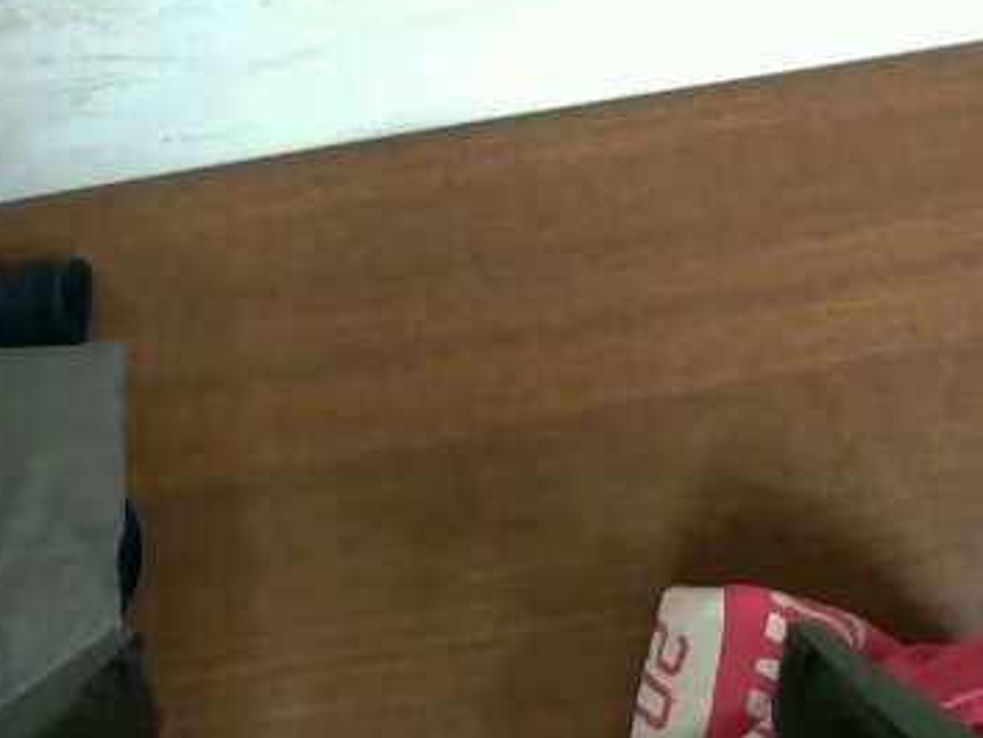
Q: Which sideways direction, as seen in the image, moves the gripper toward the grey garment seen at <15, 410>?
A: Left
Q: Is the gripper's fingertip position short of the grey garment seen at <15, 410> after moving 9 cm forward? True or false?
A: True
